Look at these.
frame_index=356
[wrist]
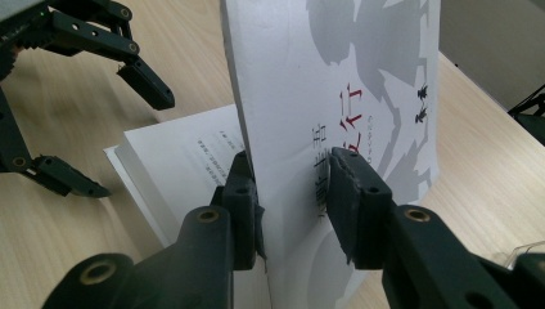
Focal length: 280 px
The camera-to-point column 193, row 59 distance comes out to 10.9 inches.
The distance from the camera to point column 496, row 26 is 42.2 inches.
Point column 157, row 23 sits 11.4 inches from the camera.
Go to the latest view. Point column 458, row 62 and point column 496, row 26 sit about 7.7 inches from each other.
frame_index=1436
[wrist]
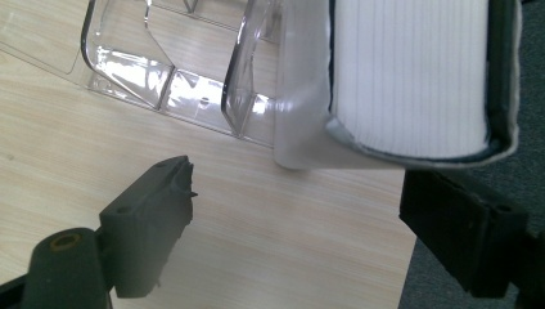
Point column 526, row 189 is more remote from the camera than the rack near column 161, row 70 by 28.6 inches.
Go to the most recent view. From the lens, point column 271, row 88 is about 10.7 inches away.
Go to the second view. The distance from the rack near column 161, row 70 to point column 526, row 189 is 50.0 inches.
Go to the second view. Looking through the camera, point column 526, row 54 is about 40.2 inches away.
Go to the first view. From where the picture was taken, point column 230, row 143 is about 7.4 inches away.
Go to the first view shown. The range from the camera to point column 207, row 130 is 7.4 inches.
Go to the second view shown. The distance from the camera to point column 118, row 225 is 2.5 inches.
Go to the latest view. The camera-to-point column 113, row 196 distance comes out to 10.4 inches.
